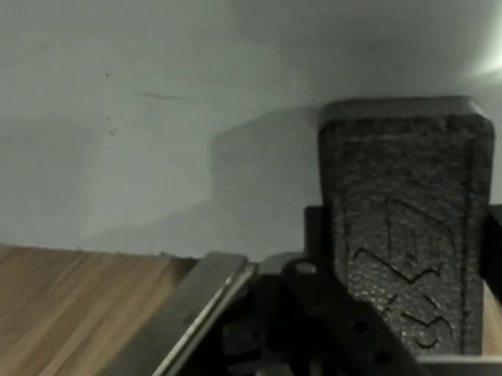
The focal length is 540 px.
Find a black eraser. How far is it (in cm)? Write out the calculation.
Pixel: (407, 155)
Endpoints: (325, 228), (482, 225)
Size in the image = √((482 − 325)² + (228 − 225)²) = 157 px
Real size ≈ 4.6 cm
Distance = focal length × real size / size in the image = 540 × 4.6 / 157 = 15.8 cm
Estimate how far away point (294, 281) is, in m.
0.117
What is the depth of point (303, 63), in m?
0.190
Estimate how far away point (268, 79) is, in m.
0.193
